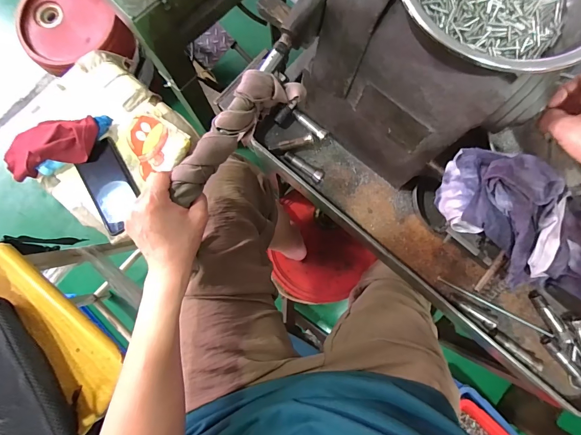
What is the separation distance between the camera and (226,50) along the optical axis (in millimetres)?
1241

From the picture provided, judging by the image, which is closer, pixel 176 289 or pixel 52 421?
pixel 176 289

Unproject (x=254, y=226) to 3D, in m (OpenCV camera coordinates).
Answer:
(-0.050, 0.012, 0.471)

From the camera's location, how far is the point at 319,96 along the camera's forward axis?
52.5 centimetres

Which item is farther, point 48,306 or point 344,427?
point 48,306

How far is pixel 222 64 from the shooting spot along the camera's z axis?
1267 mm

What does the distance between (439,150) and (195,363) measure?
0.393m

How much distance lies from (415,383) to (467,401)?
2.691 ft

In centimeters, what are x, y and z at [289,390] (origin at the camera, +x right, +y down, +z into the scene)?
(-0.1, 18.4, 36.3)

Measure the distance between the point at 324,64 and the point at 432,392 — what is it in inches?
17.23

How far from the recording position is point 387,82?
0.393 m

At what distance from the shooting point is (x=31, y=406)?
45.4 cm

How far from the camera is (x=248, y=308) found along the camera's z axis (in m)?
0.430

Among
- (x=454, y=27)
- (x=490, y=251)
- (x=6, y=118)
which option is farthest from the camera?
(x=6, y=118)

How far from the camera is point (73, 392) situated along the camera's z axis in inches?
19.86

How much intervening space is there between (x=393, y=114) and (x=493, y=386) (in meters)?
1.157

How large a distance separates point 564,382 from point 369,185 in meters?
0.431

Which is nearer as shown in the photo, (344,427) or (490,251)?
(344,427)

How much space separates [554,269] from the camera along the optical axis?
1.097 ft

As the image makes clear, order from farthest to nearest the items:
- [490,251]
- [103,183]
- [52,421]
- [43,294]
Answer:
[103,183], [43,294], [52,421], [490,251]

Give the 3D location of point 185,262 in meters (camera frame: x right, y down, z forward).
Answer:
(-0.108, 0.046, 0.349)

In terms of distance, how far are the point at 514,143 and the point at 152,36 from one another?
2.092 ft

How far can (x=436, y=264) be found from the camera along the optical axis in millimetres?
561
